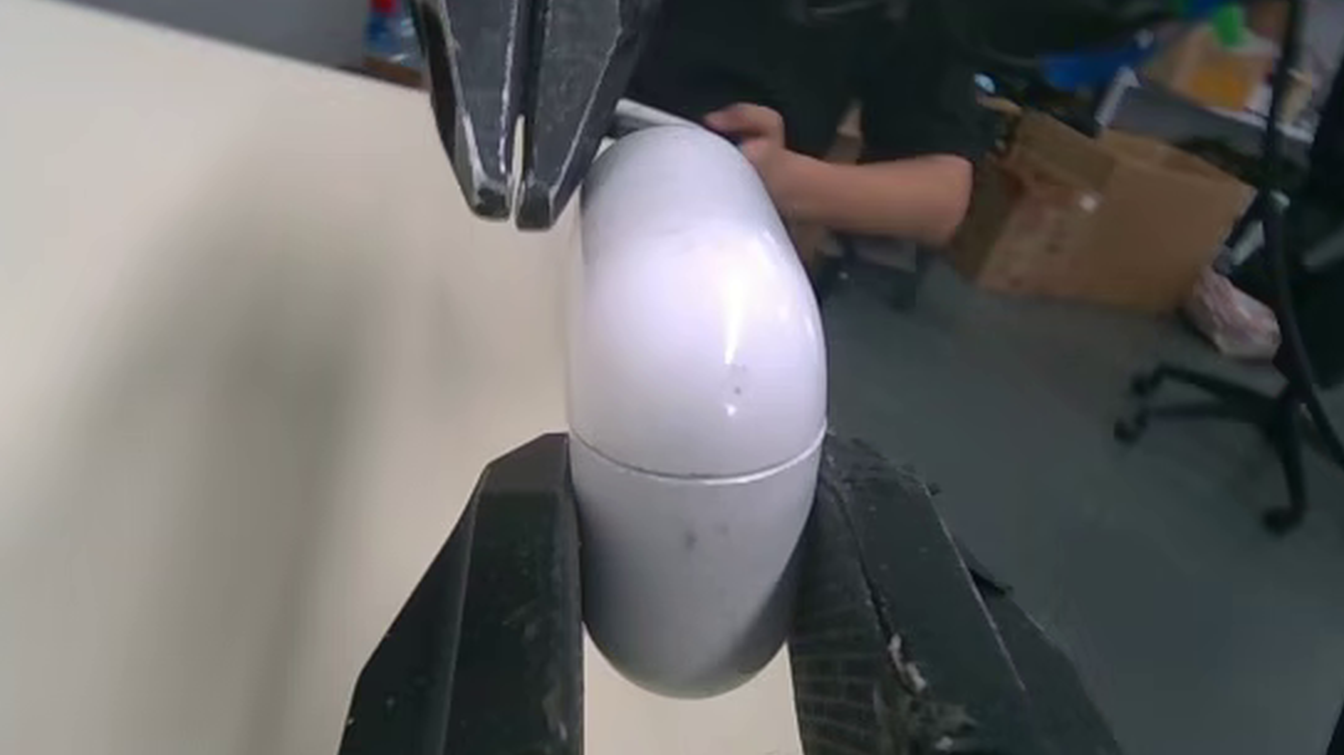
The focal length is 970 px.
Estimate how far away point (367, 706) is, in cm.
6.3
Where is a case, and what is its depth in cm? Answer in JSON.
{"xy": [699, 434], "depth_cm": 6.9}
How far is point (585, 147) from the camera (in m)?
0.086
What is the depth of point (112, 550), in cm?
20.4
